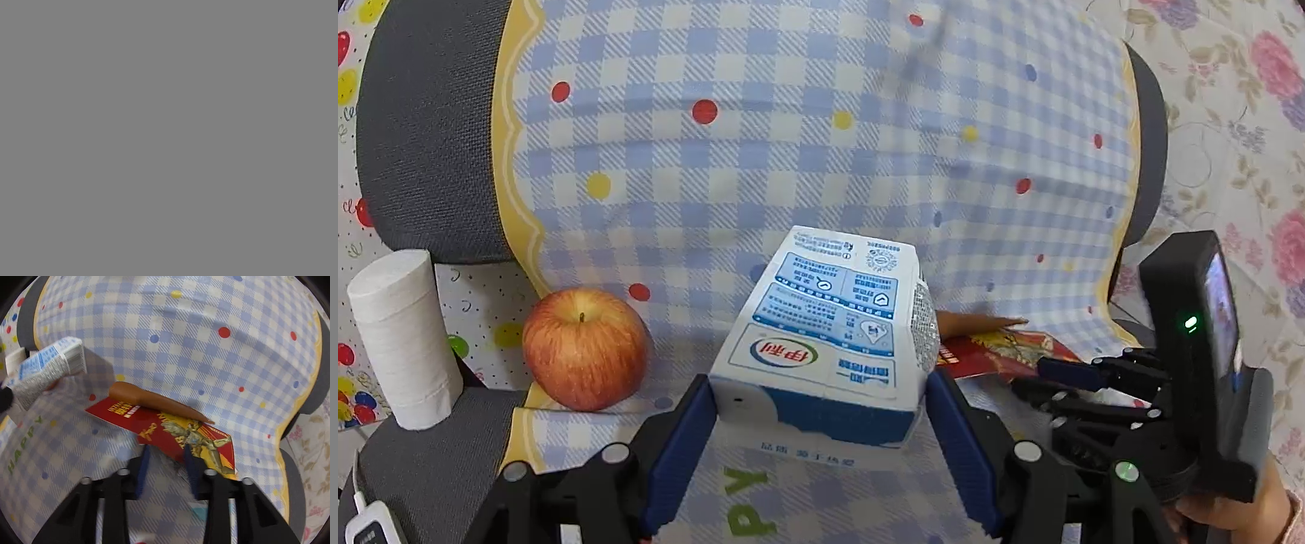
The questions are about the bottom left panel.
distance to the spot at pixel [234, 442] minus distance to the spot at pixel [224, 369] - 2.5 cm
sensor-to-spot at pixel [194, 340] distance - 13.4 cm
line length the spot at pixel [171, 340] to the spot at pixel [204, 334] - 4.1 cm
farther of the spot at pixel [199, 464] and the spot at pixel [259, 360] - The spot at pixel [259, 360]
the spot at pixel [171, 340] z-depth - 13.8 cm
